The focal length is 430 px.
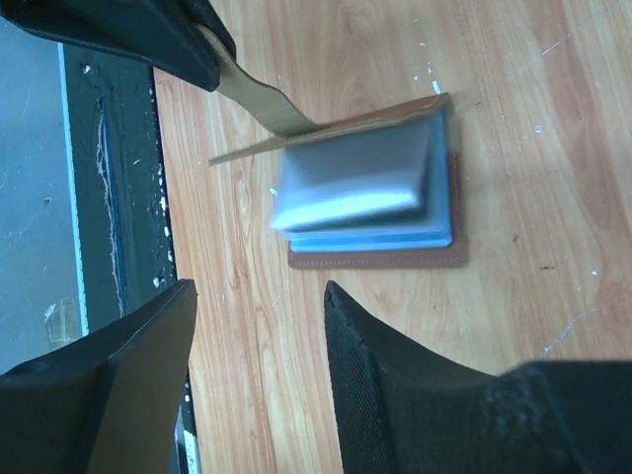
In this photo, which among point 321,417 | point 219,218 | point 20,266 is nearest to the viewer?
point 321,417

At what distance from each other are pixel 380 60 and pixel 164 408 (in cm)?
21.6

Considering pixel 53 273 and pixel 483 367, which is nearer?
pixel 483 367

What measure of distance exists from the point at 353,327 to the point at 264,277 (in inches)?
7.29

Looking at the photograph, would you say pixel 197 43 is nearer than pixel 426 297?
Yes

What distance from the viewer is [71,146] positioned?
390mm

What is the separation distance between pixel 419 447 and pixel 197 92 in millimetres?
311

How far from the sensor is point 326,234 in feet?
0.797

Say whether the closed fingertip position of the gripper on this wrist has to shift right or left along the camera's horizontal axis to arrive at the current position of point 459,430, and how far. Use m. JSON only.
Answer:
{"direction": "right", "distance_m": 0.037}

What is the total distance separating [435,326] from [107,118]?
0.327m

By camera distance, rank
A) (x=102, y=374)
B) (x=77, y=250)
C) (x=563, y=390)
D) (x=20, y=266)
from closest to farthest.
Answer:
(x=563, y=390)
(x=102, y=374)
(x=77, y=250)
(x=20, y=266)

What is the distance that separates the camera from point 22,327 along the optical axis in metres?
0.428

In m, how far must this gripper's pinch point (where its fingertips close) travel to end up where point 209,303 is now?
0.169

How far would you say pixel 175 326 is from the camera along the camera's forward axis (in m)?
0.116

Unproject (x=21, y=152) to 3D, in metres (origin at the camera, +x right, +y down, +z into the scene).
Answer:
(-0.330, -0.095, 0.441)

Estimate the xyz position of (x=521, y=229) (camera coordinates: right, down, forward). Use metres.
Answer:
(0.097, -0.004, 0.211)

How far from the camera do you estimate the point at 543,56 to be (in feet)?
0.684

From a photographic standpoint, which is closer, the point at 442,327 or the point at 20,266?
the point at 442,327

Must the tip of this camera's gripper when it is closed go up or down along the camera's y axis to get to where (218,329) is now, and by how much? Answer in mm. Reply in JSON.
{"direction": "down", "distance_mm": 47}

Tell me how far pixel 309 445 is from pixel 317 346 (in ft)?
0.203

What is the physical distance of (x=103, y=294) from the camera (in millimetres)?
360

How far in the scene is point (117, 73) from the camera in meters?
0.364

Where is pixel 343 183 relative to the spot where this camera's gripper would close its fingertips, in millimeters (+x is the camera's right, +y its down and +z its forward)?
(35, -46, 71)

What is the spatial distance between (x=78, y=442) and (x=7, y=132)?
536 millimetres

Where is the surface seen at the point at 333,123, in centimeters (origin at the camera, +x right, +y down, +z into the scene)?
(1.0, -6.8, 25.8)

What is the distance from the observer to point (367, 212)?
0.214 meters

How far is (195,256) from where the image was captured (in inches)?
12.27
